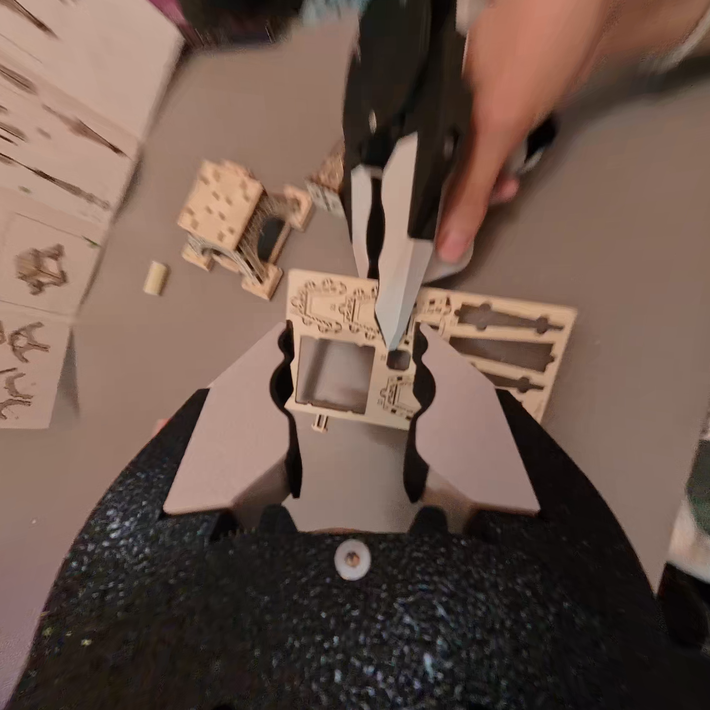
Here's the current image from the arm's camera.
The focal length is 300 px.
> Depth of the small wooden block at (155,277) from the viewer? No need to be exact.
~24 centimeters
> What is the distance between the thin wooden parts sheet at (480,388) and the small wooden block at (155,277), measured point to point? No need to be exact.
~26 centimeters
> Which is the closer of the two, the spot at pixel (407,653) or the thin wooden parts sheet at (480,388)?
The spot at pixel (407,653)
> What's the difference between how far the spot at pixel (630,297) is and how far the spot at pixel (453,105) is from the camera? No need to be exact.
~7 centimeters
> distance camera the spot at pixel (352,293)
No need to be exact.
~17 centimeters
